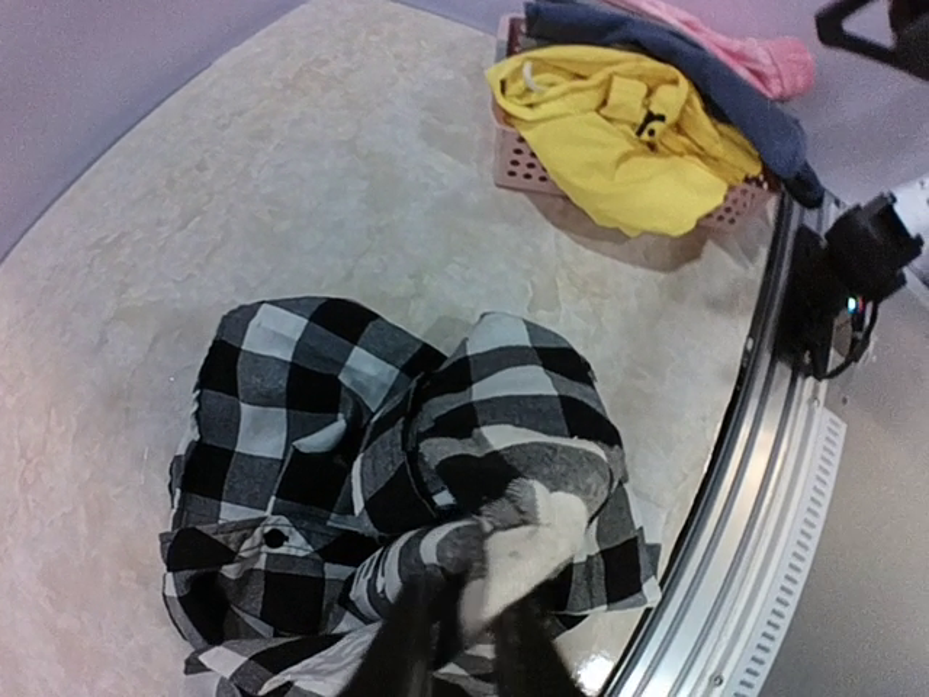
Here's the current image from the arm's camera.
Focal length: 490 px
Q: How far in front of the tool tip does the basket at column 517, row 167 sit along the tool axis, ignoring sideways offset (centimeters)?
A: 39.5
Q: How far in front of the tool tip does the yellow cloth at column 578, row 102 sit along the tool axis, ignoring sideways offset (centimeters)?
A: 33.9
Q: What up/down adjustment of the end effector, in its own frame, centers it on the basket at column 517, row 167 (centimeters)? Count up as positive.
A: 5.0
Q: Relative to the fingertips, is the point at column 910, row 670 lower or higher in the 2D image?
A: lower
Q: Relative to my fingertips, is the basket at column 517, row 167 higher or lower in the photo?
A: higher
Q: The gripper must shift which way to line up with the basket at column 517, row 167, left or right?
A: right
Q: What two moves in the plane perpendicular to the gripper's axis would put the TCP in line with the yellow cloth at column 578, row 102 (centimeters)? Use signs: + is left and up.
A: -9.2, 11.1
